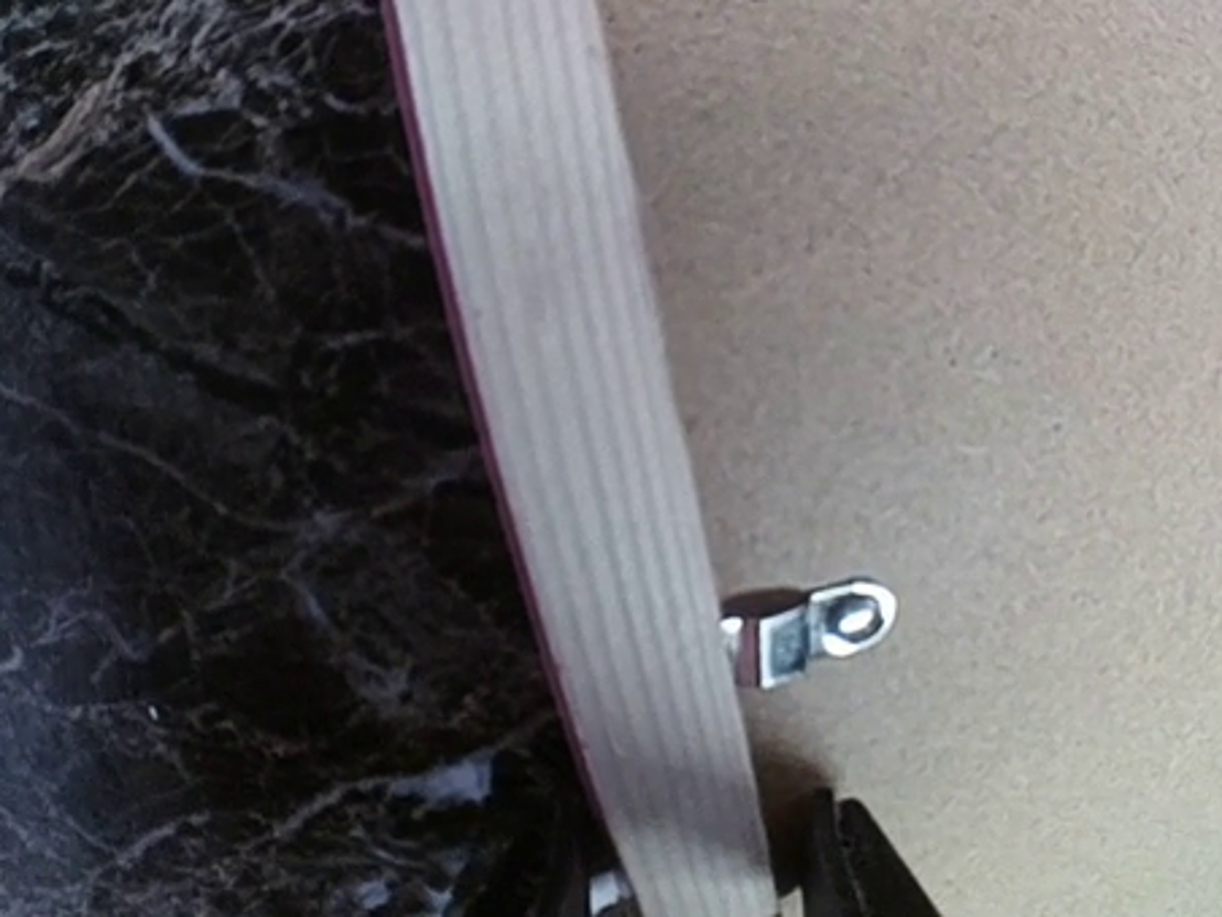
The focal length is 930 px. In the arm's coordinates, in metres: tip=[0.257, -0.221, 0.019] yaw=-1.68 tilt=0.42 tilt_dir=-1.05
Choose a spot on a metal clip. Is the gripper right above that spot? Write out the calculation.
Metal clip: at (779, 631)
Spot straight below the gripper: (696, 843)
Offset right in the picture ≈ 0.011 m
Offset up in the picture ≈ 0.023 m
Picture right, in the arm's axes = (cos(yaw), sin(yaw)) = (cos(-1.68), sin(-1.68)) = (-0.109, -0.994)
Picture up, in the arm's axes = (-sin(yaw), cos(yaw)) = (0.994, -0.109)
Move = offset right * picture right + offset up * picture up = 0.011 * (-0.109, -0.994) + 0.023 * (0.994, -0.109) = (0.022, -0.013) m
Goal = tip + move = (0.257, -0.221) + (0.022, -0.013) = (0.279, -0.234) m
Length of the move = sqrt(0.022^2 + (-0.013)^2) = 0.026 m
Lined up (within 0.02 m)? 0.026 >= 0.02, so no
